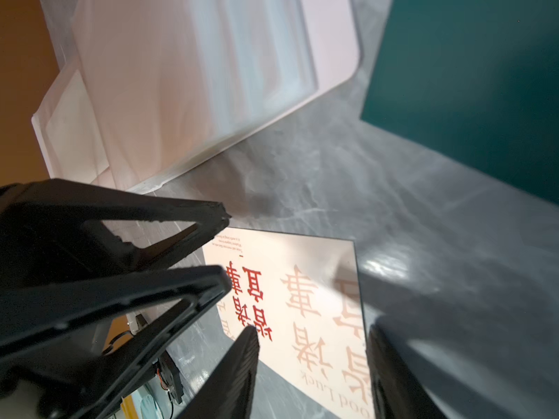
Question: Left or right of the claw is the white card?
A. right
B. left
Answer: B.

Question: How far does the hand have to reach forward to get level with the white card?
A. 0.020 m
B. 0.047 m
C. 0.030 m
D. 0.072 m
Answer: C.

